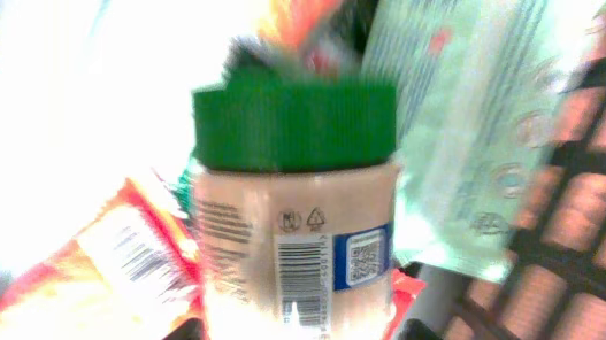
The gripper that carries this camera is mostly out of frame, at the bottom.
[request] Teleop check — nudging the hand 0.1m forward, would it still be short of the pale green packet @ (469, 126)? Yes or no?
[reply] no
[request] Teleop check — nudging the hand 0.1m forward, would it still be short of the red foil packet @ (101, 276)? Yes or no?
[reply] no
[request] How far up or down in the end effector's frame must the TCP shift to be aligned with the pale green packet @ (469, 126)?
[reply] up: 0.038m
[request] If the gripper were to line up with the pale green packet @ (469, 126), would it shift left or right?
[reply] right
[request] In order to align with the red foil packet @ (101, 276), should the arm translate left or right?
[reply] left
